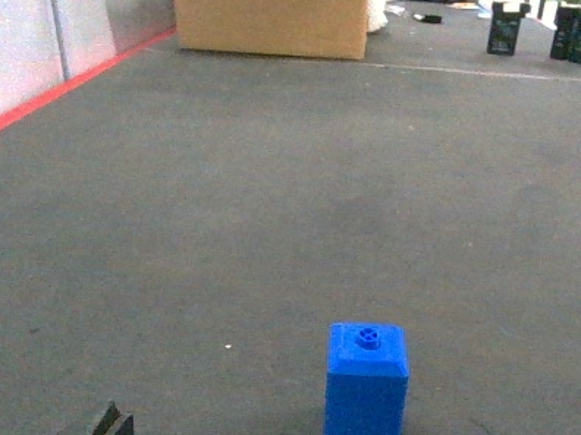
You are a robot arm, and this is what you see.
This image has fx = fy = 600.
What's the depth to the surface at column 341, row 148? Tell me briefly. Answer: The surface at column 341, row 148 sits about 0.861 m away.
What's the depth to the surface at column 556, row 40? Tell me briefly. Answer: The surface at column 556, row 40 sits about 1.566 m away.
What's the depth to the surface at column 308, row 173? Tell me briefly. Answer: The surface at column 308, row 173 sits about 0.766 m away.
